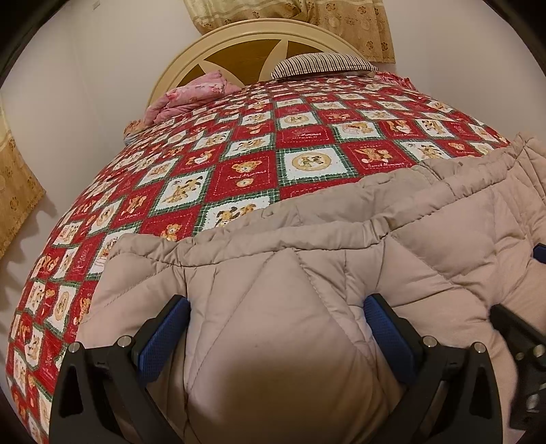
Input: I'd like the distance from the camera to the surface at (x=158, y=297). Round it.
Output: 11 cm
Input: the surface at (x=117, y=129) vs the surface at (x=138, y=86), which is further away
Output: the surface at (x=117, y=129)
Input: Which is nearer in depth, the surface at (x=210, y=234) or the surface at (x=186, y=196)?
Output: the surface at (x=210, y=234)
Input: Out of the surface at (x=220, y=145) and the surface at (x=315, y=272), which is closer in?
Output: the surface at (x=315, y=272)
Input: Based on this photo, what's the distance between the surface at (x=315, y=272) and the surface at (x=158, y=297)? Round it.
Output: 9 cm
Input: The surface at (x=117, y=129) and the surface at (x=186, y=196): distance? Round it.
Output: 199 cm
